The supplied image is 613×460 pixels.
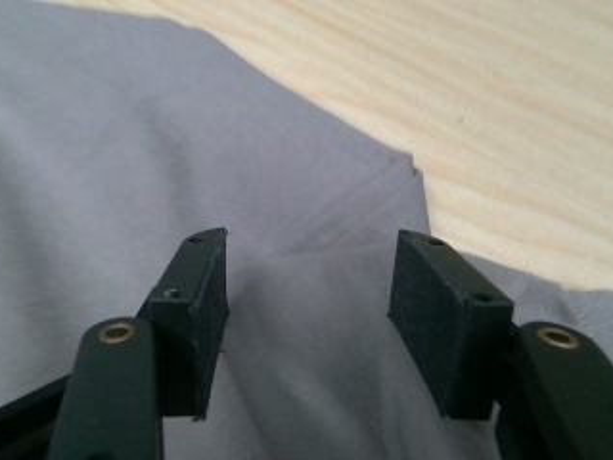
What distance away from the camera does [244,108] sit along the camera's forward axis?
0.17 m

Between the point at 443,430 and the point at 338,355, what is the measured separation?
2.9 centimetres

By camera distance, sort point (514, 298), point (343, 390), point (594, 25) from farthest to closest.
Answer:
point (594, 25) → point (514, 298) → point (343, 390)

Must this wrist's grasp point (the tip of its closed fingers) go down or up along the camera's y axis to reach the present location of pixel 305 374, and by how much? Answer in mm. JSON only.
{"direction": "down", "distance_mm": 30}

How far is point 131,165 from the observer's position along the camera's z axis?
155 millimetres

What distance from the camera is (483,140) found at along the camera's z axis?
166 millimetres

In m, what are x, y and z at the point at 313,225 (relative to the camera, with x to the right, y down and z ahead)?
(0.002, -0.002, 0.136)

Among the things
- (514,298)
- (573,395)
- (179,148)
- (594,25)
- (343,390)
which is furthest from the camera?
(594,25)

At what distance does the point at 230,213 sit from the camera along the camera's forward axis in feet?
0.46

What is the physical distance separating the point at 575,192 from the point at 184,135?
14.5 centimetres

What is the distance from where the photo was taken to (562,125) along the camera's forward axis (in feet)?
0.57

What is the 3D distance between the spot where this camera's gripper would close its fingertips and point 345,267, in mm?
18

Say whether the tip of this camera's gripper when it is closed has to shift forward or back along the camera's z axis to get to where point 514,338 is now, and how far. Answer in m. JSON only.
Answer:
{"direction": "back", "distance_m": 0.041}

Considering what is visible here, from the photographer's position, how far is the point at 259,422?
0.331ft

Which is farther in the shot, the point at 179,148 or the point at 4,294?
the point at 179,148

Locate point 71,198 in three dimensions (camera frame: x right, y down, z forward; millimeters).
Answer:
(-86, -12, 145)

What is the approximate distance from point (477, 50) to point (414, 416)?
0.16 meters

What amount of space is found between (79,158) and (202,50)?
0.229 feet

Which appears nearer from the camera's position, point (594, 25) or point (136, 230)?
point (136, 230)

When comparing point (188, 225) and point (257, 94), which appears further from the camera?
point (257, 94)

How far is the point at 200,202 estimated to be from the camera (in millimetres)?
144

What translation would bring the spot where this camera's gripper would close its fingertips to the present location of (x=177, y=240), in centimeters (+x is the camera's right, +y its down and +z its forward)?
(-4.2, -0.3, 2.3)

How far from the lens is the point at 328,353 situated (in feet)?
0.36

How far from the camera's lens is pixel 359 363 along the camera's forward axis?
108 millimetres

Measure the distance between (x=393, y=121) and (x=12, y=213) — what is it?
0.480ft

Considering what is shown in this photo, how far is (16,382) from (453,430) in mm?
114

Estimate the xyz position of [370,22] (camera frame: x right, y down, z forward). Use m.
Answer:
(0.029, -0.096, 0.194)
